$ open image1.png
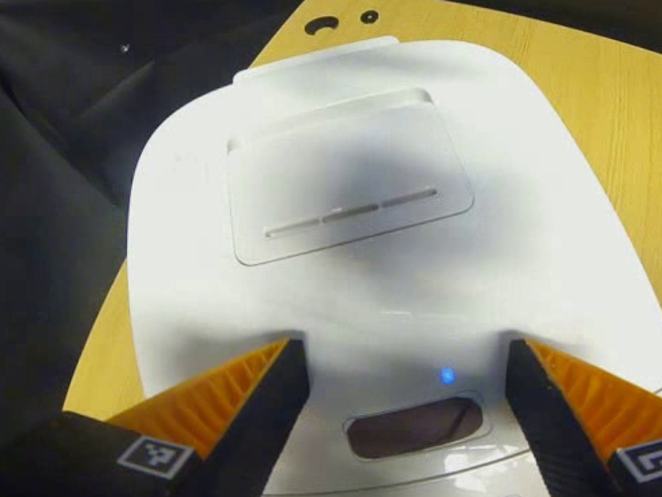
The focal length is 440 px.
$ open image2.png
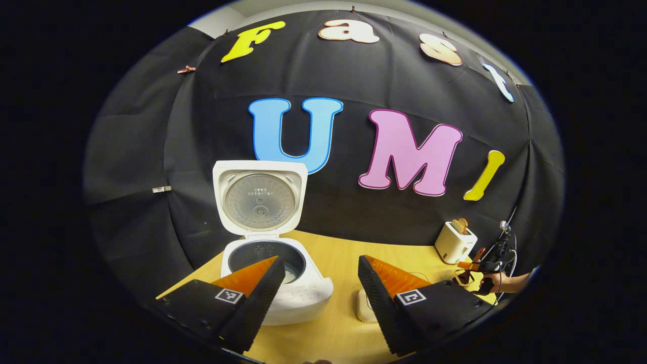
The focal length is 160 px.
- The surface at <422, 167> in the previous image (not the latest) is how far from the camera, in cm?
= 18.0
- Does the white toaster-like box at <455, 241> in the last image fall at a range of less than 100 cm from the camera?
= yes
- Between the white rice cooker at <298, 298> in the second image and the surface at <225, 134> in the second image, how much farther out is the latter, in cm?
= 31.6
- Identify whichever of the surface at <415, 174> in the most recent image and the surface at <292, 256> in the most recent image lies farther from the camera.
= surface at <415, 174> in the most recent image
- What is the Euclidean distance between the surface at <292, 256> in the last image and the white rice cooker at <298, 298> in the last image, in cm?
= 20.5
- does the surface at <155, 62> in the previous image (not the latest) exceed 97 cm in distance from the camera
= no
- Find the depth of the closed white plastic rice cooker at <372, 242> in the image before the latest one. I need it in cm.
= 17.4
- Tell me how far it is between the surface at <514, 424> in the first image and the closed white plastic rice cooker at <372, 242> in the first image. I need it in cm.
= 9.9
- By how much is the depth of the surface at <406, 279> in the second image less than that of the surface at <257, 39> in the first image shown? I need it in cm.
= 50.1
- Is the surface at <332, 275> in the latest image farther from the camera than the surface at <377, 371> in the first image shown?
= yes
